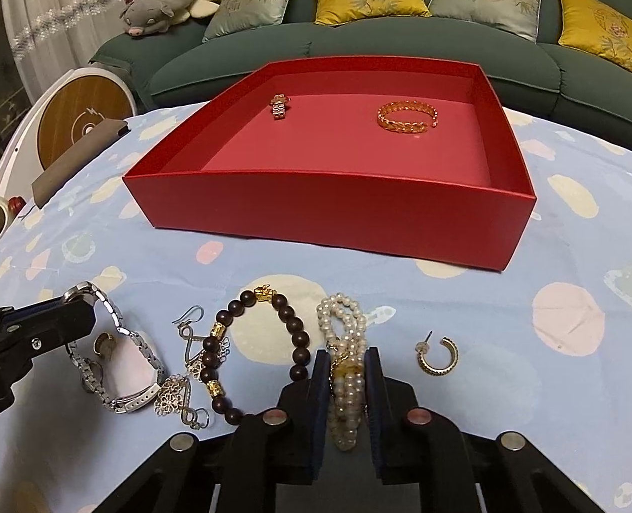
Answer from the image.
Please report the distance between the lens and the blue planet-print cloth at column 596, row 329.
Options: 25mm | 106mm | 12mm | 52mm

106mm

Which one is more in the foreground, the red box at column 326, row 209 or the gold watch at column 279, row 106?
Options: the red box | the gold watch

the red box

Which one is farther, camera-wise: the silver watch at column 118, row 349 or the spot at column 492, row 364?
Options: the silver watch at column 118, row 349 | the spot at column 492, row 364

the silver watch at column 118, row 349

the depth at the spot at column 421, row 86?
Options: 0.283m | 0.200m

0.283m

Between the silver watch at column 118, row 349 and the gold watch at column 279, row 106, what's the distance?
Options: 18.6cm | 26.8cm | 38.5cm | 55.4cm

26.8cm

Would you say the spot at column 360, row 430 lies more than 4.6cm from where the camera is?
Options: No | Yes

Yes

